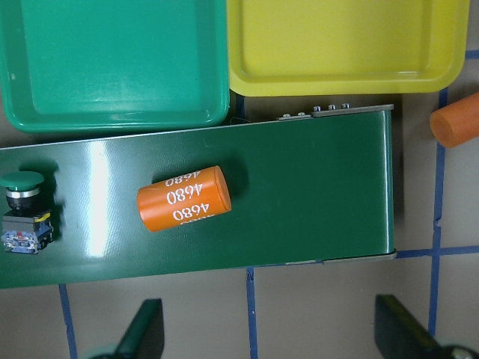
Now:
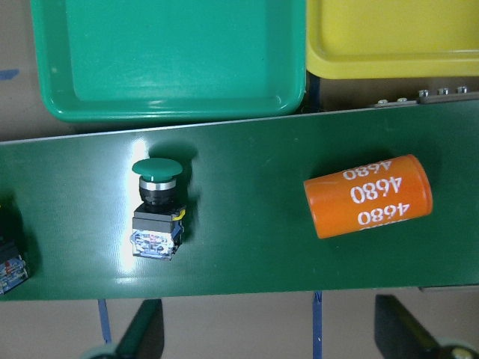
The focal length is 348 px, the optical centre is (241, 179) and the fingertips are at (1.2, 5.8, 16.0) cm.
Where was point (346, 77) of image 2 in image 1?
[261, 95]
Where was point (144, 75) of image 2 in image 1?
[95, 92]
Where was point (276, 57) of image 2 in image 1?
[206, 78]
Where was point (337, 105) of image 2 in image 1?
[258, 116]
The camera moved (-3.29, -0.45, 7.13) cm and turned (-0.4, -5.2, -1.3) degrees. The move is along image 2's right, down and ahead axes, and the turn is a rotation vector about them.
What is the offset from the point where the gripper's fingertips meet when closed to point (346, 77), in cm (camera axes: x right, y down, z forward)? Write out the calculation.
Match in image 1: (261, 95)
Lens distortion: small
With the camera's turn undone = (261, 95) rotated by (0.4, 5.2, 1.3) degrees = (295, 92)
Shift in x = 295 - 346 = -51 px
Pixels from centre = 295 - 241 = 54 px
Depth = (focal length × move right - pixels from centre × move ahead) / shift = (348 × (-3.29) - 54 × 7.13) / (-51) = (-1144.92 - 385.02) / (-51) = -1529.94 / (-51) = 30.0 cm
Right of the camera = (x - centre x) × depth / focal length = (346 - 241) × 30.0 / 348 = 9.1 cm
Down from the camera = (y - centre y) × depth / focal length = (77 - 179) × 30.0 / 348 = -8.8 cm
From the fingertips = (right, down, depth) - fingertips = (9.1, -8.8, 30.0) - (1.2, 5.8, 16.0) = (7.9, -14.6, 14.0) cm
Between the fingers? no
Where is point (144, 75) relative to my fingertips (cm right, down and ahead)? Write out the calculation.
Match in image 1: (95, 92)
Lens distortion: small
With the camera's turn undone = (95, 92) rotated by (0.4, 5.2, 1.3) degrees = (133, 89)
Shift in y = 89 - 75 = 14 px
Pixels from centre = 89 - 179 = -90 px
Depth = (focal length × move down - pixels from centre × move ahead) / shift = (348 × (-0.45) - (-90) × 7.13) / 14 = (-156.6 - (-641.7)) / 14 = 485.1 / 14 = 34.6 cm
Right of the camera = (x - centre x) × depth / focal length = (144 - 241) × 34.6 / 348 = -9.6 cm
Down from the camera = (y - centre y) × depth / focal length = (75 - 179) × 34.6 / 348 = -10.3 cm
From the fingertips = (right, down, depth) - fingertips = (-9.6, -10.3, 34.6) - (1.2, 5.8, 16.0) = (-10.8, -16.1, 18.6) cm
Between the fingers? no
